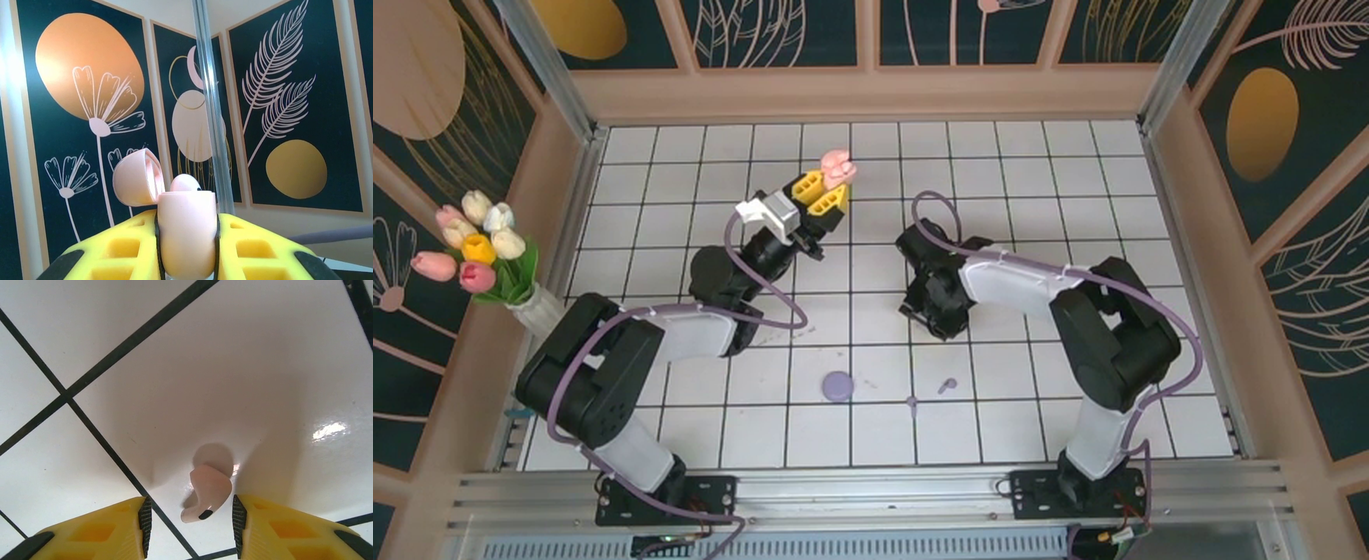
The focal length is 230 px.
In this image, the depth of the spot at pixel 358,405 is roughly 7.0 cm.
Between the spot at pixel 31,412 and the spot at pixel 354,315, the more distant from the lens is the spot at pixel 31,412.
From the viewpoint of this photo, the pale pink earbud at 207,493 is 8.8 cm away.
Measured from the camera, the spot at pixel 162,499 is 10.5 cm away.
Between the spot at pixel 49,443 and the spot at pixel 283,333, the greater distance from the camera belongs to the spot at pixel 49,443.
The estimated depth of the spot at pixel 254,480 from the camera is 9.0 cm.
